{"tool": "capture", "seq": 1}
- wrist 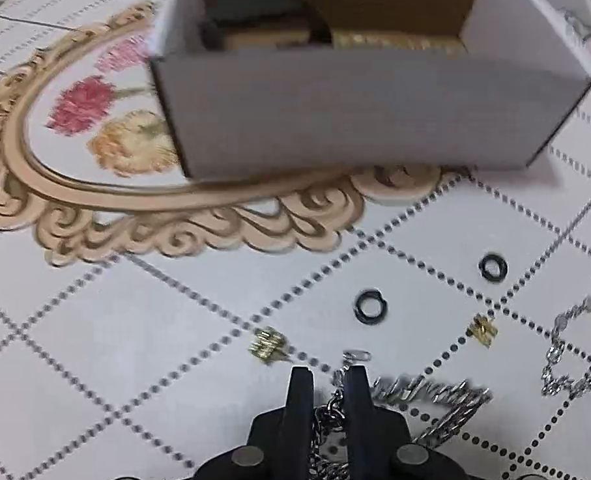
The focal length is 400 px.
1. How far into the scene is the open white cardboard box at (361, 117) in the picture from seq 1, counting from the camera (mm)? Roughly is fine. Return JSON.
{"result_mm": 152}
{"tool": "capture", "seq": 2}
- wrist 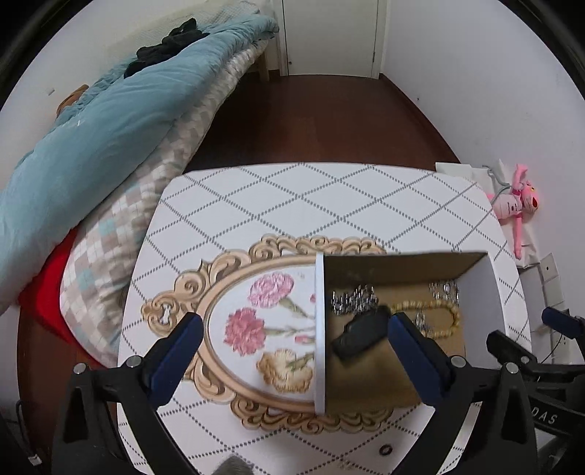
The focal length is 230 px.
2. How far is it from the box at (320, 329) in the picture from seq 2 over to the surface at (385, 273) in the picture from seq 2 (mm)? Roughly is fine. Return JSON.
{"result_mm": 91}
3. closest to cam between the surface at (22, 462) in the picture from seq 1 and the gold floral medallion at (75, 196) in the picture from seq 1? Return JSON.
{"result": "surface at (22, 462) in the picture from seq 1"}
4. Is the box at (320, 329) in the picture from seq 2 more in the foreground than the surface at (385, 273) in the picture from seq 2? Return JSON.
{"result": true}
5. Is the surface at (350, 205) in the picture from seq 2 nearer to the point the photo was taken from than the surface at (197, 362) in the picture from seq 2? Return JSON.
{"result": false}
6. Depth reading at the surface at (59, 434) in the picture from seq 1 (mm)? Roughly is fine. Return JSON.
{"result_mm": 127}
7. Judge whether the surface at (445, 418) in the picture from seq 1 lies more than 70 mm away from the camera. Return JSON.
{"result": true}
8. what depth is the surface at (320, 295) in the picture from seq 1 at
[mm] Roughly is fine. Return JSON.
{"result_mm": 156}
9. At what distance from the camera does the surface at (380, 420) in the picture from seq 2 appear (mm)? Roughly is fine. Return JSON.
{"result_mm": 158}
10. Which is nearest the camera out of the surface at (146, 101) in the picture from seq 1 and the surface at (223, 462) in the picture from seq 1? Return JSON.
{"result": "surface at (223, 462) in the picture from seq 1"}
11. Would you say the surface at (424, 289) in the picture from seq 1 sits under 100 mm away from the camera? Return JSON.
{"result": false}
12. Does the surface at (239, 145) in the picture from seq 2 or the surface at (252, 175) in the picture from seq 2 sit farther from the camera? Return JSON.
{"result": "surface at (239, 145) in the picture from seq 2"}
